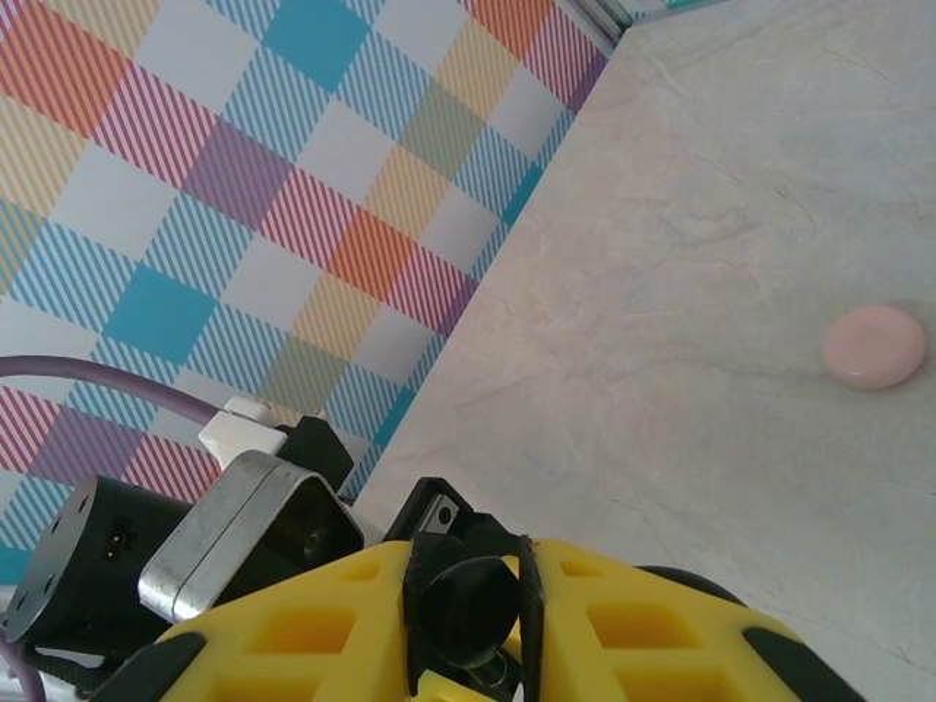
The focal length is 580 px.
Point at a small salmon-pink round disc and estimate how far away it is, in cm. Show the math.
Pixel: (873, 348)
Opposite edges: (875, 306), (875, 389)
Size in the image = 389 - 306 = 83 px
Actual size ≈ 4.8 cm
Distance from the camera = focal length * actual size / size in the image = 580 * 4.8 / 83 = 33.5 cm
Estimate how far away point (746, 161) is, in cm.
46.9
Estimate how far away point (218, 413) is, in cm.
17.0
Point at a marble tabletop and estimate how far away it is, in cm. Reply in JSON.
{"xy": [731, 263], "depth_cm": 43.9}
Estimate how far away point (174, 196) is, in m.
0.60
